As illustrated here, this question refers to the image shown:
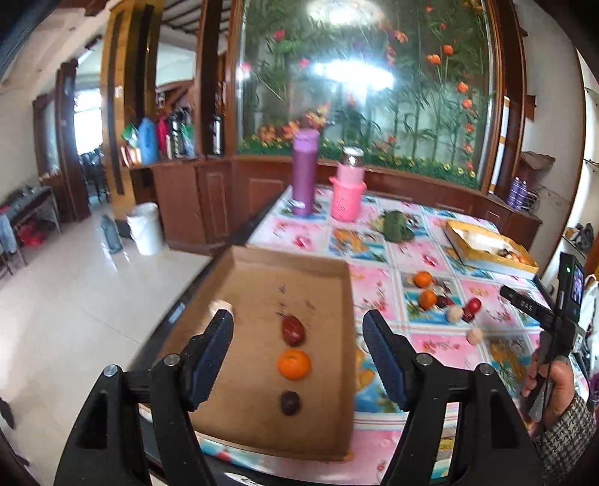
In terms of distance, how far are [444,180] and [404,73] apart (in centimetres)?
75.4

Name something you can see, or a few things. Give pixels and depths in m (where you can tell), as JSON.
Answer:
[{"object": "dark plum", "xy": [288, 402], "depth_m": 0.192}, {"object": "red date", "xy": [292, 329], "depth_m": 0.268}, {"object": "cardboard tray", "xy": [262, 430], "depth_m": 0.179}, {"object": "pale chunk", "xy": [221, 306]}]

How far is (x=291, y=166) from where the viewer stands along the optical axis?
1382mm

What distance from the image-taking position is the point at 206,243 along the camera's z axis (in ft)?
5.39

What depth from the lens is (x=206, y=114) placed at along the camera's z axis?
1.32 m

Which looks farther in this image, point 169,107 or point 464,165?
point 169,107

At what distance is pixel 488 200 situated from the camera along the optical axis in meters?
1.17

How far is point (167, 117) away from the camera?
1403mm

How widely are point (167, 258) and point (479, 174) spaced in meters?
2.46

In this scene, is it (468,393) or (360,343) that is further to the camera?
(360,343)

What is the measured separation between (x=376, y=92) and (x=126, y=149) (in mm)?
1913

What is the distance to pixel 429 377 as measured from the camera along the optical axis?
2.36 inches

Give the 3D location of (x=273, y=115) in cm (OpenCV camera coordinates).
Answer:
(-16.2, -88.4, 130.4)

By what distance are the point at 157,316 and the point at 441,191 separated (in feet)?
6.39

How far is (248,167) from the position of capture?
143.5 centimetres

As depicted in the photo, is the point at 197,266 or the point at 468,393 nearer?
the point at 468,393

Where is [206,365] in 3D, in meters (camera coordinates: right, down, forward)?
(-0.035, 0.043, 0.075)

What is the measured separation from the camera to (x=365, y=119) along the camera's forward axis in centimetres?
122.6
